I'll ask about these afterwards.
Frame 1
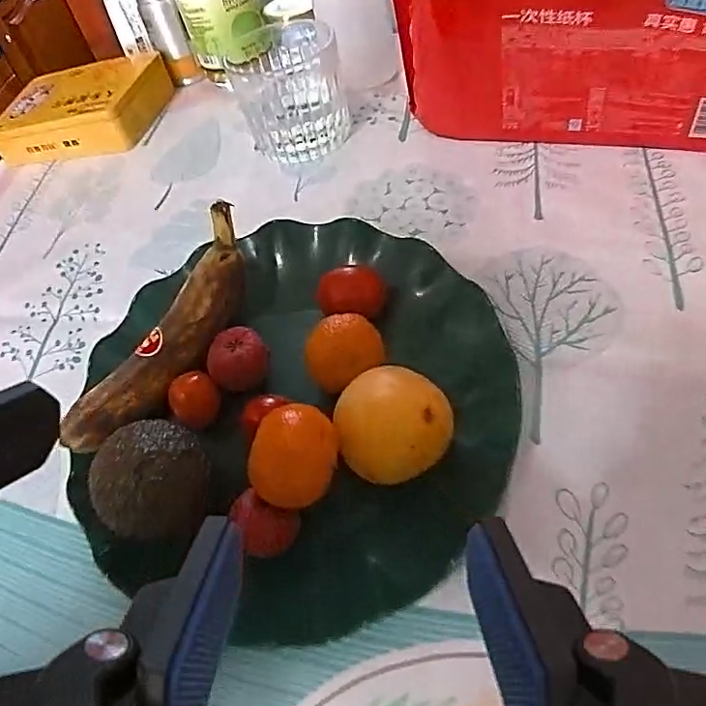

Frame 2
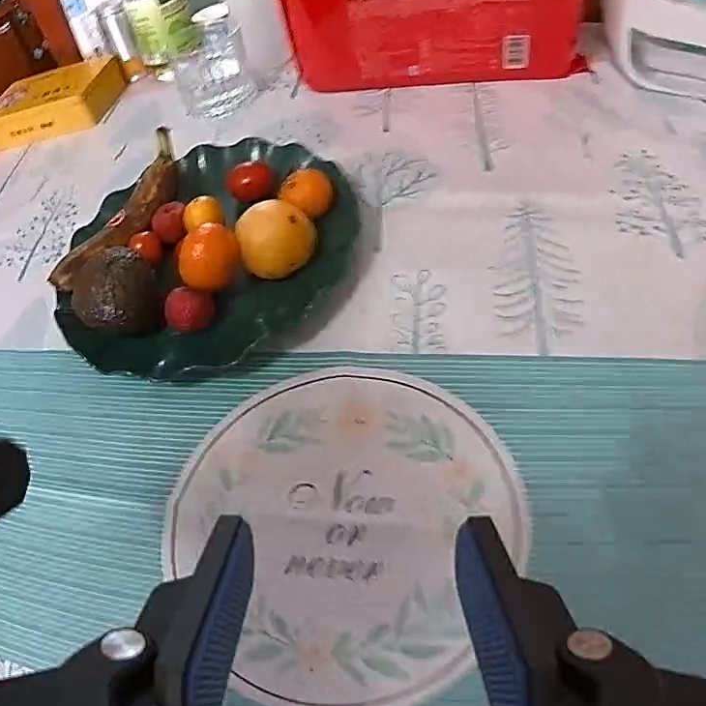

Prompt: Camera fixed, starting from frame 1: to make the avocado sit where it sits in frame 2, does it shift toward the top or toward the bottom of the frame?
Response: Toward the top

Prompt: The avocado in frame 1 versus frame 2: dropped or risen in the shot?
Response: Dropped

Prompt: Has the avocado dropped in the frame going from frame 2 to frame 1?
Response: Yes

